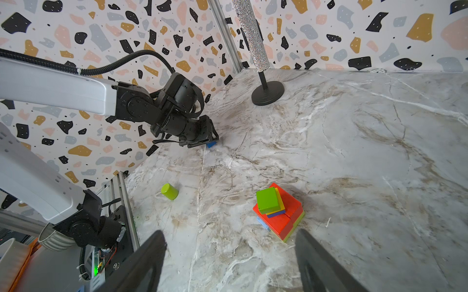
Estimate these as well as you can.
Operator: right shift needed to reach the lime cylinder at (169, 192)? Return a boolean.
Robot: False
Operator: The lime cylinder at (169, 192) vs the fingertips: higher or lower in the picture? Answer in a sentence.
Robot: In the picture, the lime cylinder at (169, 192) appears higher than the fingertips.
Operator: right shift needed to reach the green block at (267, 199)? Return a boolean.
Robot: True
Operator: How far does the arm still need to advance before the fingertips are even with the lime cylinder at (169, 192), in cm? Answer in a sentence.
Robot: The forward distance from the fingertips along the gripper's axis to the lime cylinder at (169, 192) is 27.9 centimeters.
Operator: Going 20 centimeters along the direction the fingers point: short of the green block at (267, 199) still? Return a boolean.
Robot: False
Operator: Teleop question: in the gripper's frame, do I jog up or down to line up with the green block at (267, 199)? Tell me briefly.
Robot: You'd move down.
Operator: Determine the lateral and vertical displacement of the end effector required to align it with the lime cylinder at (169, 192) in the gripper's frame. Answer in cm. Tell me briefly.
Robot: Move the gripper 15.8 centimeters left and 21.8 centimeters down.
